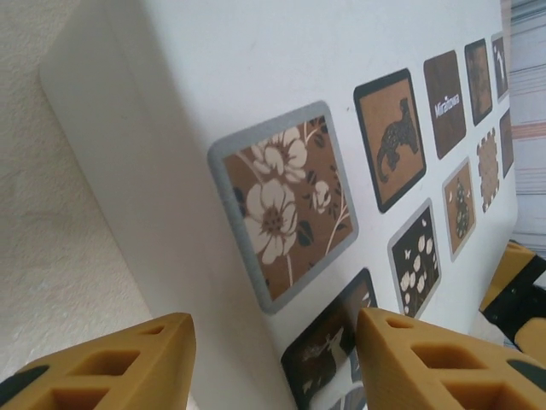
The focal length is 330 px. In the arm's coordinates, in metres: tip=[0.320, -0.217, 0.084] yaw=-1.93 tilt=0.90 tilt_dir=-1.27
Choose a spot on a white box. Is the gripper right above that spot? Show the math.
White box: at (171, 102)
Going straight down, the gripper lands at: (272, 324)
Offset right in the picture ~ -0.039 m
Offset up in the picture ~ 0.050 m
Picture right, in the arm's axes = (cos(yaw), sin(yaw)) = (cos(-1.93), sin(-1.93)) = (-0.352, -0.936)
Picture up, in the arm's axes = (-sin(yaw), cos(yaw)) = (0.936, -0.352)
Move = offset right * picture right + offset up * picture up = -0.039 * (-0.352, -0.936) + 0.050 * (0.936, -0.352) = (0.061, 0.019) m
New position = tip + move = (0.320, -0.217) + (0.061, 0.019) = (0.381, -0.198) m
Distance to move = sqrt(0.061**2 + 0.019**2) = 0.064 m
Lined up (within 0.02 m)? 0.064 >= 0.02, so no
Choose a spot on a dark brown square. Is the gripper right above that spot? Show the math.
Dark brown square: at (450, 105)
Going straight down, the gripper lands at: (272, 324)
Offset right in the picture ~ 0.086 m
Offset up in the picture ~ 0.079 m
Picture right, in the arm's axes = (cos(yaw), sin(yaw)) = (cos(-1.93), sin(-1.93)) = (-0.352, -0.936)
Picture up, in the arm's axes = (-sin(yaw), cos(yaw)) = (0.936, -0.352)
Move = offset right * picture right + offset up * picture up = 0.086 * (-0.352, -0.936) + 0.079 * (0.936, -0.352) = (0.044, -0.108) m
New position = tip + move = (0.320, -0.217) + (0.044, -0.108) = (0.364, -0.325) m
Distance to move = sqrt(0.044**2 + (-0.108)**2) = 0.117 m
Lined up (within 0.02 m)? 0.117 >= 0.02, so no
